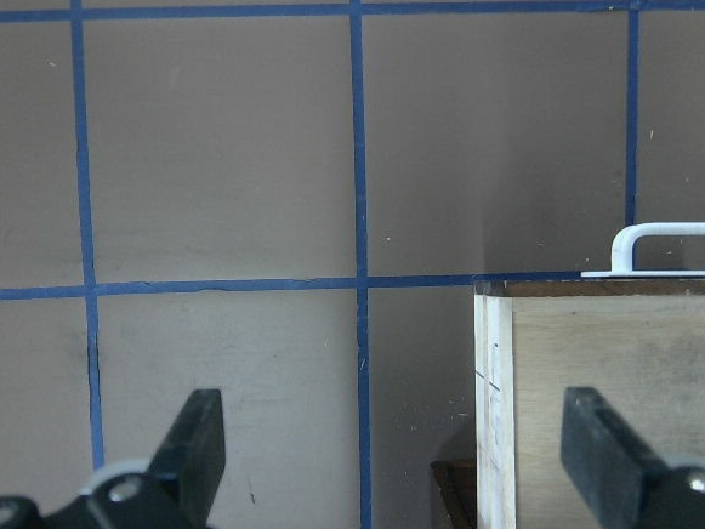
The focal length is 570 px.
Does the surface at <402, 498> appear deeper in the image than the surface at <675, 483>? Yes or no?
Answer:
Yes
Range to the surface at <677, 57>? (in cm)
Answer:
49.4 cm
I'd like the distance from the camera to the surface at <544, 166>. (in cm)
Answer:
49.7 cm
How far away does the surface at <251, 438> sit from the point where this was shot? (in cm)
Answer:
50.8 cm
